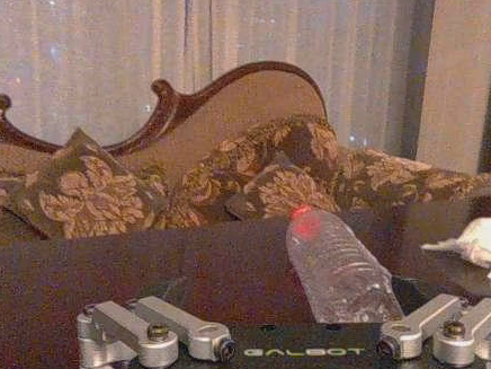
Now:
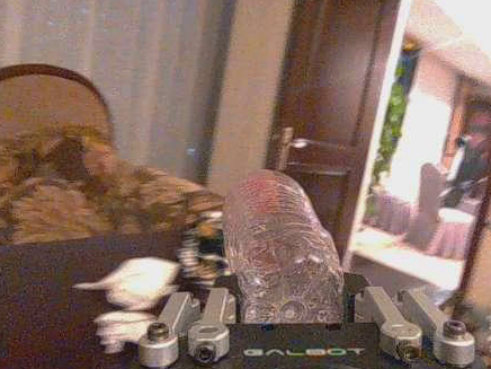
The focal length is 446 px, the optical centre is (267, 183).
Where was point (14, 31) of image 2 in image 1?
[231, 37]
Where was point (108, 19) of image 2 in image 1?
[308, 13]
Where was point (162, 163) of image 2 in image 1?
[364, 149]
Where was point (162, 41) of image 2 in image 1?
[359, 25]
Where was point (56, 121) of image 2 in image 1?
[281, 112]
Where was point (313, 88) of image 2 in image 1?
out of view
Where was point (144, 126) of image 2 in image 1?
[345, 114]
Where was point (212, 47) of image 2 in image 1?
[408, 25]
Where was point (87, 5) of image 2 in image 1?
[289, 2]
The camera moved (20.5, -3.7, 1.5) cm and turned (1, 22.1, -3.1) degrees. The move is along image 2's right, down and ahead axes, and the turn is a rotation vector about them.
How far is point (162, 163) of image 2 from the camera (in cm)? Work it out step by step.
Same point in image 1: (364, 149)
Lens distortion: small
Without the rotation = (364, 149) rotated by (-1, -22.1, 3.1) degrees = (191, 158)
Shift in x = 191 - 162 = 29 px
Pixels from centre = 191 - 267 = -76 px
Depth = (focal length * move right - pixels from centre * move ahead) / shift = (446 * 20.5 - (-76) * 1.5) / 29 = (9143 - (-114)) / 29 = 9257 / 29 = 319.2 cm
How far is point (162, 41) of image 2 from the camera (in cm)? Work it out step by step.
Same point in image 1: (359, 25)
Lens distortion: small
Without the rotation = (359, 25) rotated by (-1, -22.1, 3.1) degrees = (193, 35)
Shift in x = 193 - 162 = 31 px
Pixels from centre = 193 - 267 = -74 px
Depth = (focal length * move right - pixels from centre * move ahead) / shift = (446 * 20.5 - (-74) * 1.5) / 31 = (9143 - (-111)) / 31 = 9254 / 31 = 298.5 cm
